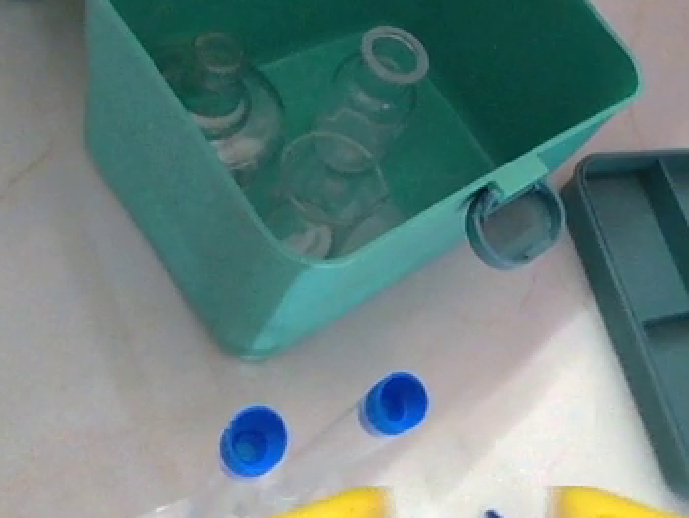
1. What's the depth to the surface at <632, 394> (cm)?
42.7
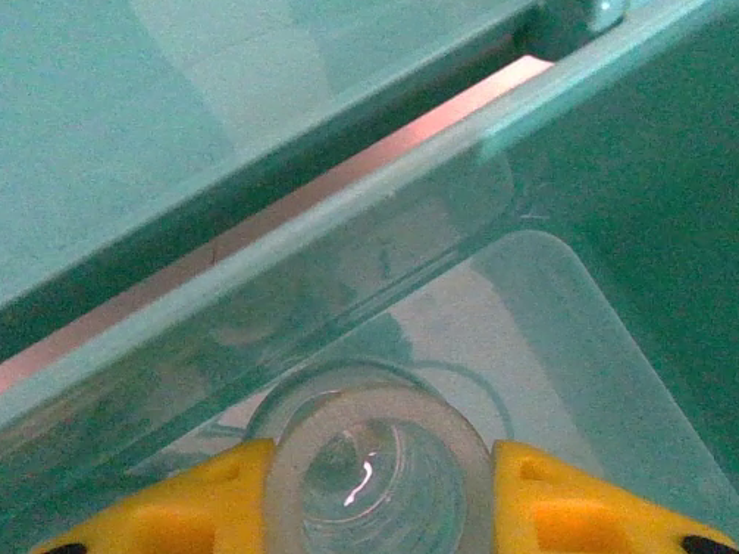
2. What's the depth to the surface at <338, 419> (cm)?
8.0
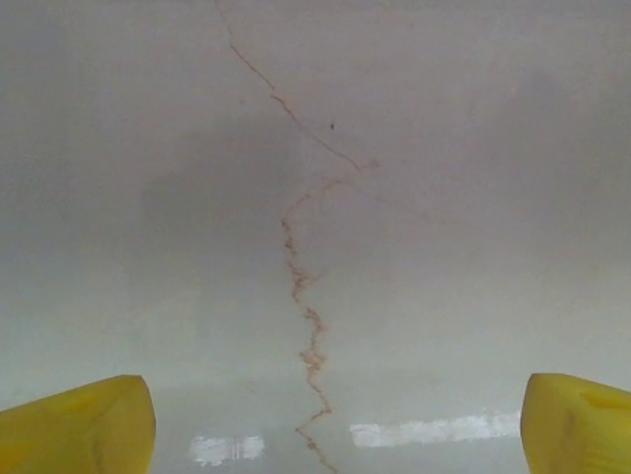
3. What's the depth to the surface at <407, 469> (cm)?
16.8
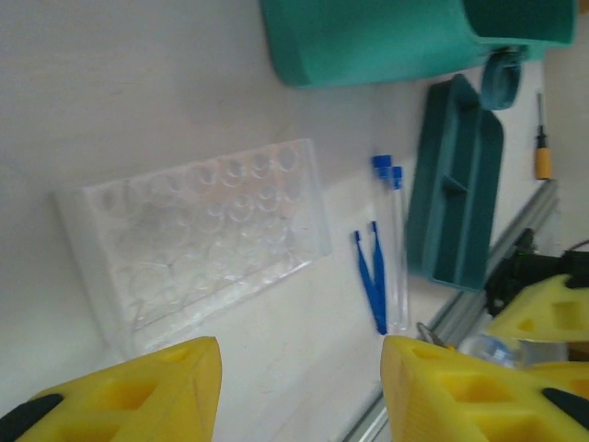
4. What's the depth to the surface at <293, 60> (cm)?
22.6
